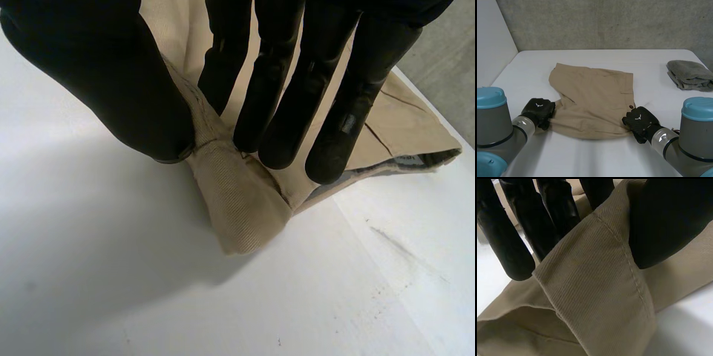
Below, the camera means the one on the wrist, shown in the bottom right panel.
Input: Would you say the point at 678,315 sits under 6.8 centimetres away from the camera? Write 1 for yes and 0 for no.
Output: 0
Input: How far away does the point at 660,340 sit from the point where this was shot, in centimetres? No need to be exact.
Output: Looks like 14 centimetres.
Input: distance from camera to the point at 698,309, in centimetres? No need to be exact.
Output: About 14 centimetres.
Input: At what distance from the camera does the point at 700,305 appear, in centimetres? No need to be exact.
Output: Looks like 14 centimetres.
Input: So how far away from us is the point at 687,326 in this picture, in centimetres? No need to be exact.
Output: About 13 centimetres from the camera.
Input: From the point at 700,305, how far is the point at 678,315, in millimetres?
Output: It comes to 14 millimetres.
